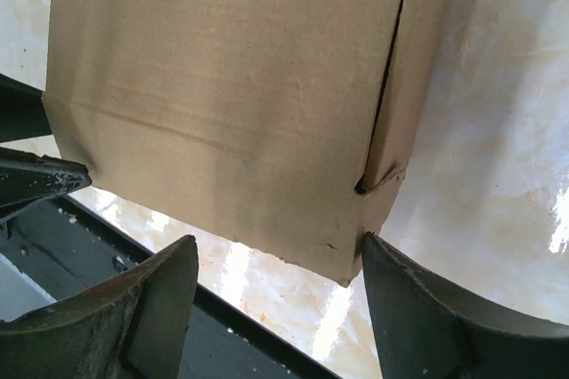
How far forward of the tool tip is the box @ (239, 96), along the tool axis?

roughly 4.2 cm

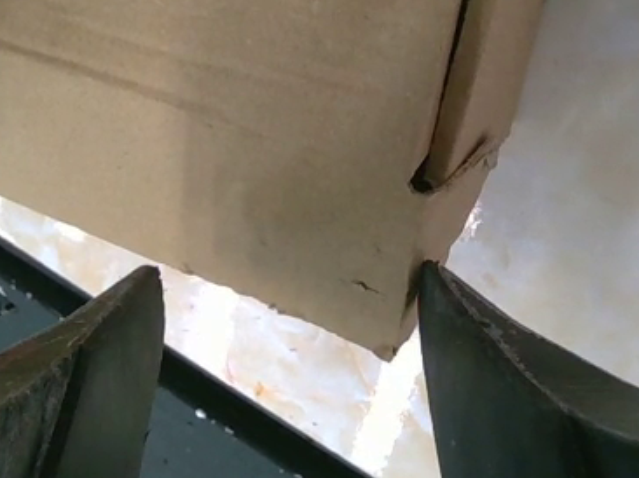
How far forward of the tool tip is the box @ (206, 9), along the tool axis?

roughly 4.0 cm

